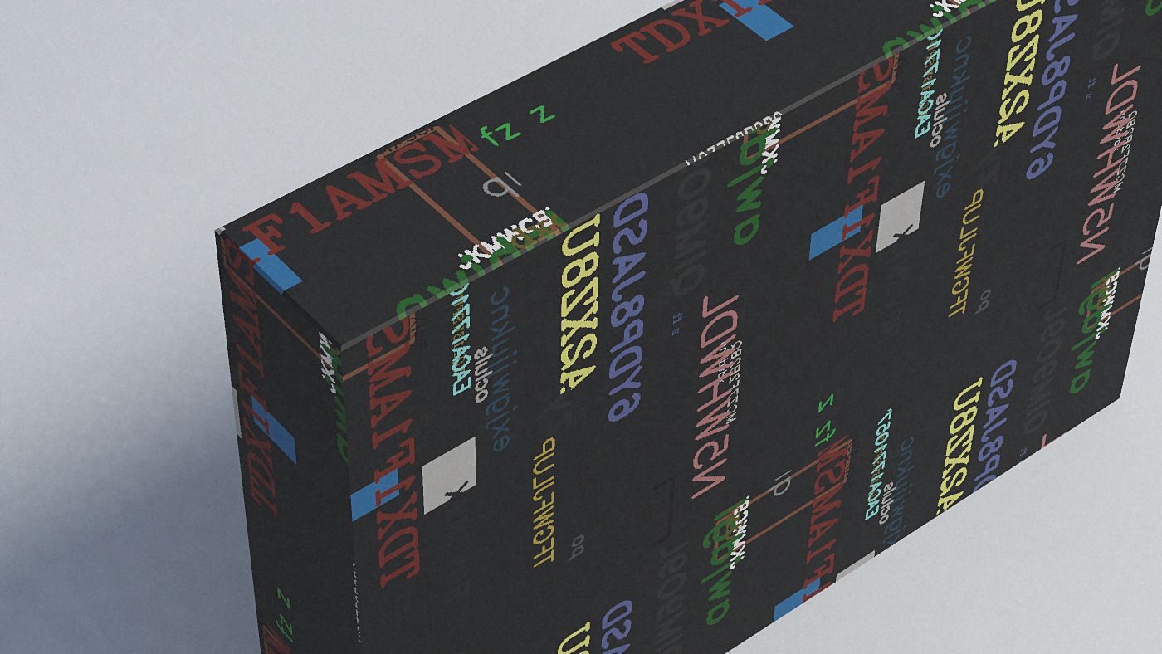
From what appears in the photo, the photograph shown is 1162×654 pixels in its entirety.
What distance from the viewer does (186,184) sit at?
0.917m

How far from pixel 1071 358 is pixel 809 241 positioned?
0.162m

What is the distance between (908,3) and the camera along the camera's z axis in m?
0.671

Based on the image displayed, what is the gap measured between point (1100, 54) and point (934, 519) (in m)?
0.162

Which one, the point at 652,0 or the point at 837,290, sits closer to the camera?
the point at 837,290

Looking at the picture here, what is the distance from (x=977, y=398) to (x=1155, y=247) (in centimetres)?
14.3

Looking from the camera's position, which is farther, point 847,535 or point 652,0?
point 652,0

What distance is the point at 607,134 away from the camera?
0.635m

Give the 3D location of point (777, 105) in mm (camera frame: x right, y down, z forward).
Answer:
(46, -52, 643)

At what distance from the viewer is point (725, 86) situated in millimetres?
648

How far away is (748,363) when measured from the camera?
2.282 feet

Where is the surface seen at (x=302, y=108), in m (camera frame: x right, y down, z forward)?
(-0.096, -0.075, 0.946)

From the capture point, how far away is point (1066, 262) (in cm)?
77.7

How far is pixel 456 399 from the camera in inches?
24.50

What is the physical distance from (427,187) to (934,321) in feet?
0.602

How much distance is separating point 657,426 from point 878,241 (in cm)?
7.6

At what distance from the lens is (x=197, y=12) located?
983 mm

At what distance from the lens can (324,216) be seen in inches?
24.16

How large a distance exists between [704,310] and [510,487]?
0.210 ft

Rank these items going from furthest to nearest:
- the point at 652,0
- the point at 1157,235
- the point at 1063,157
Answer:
the point at 652,0
the point at 1157,235
the point at 1063,157

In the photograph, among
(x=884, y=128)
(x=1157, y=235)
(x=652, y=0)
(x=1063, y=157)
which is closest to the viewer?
(x=884, y=128)

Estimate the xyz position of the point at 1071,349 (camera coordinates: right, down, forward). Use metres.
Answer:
(0.144, 0.007, 0.810)

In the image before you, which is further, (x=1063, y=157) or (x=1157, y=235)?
(x=1157, y=235)
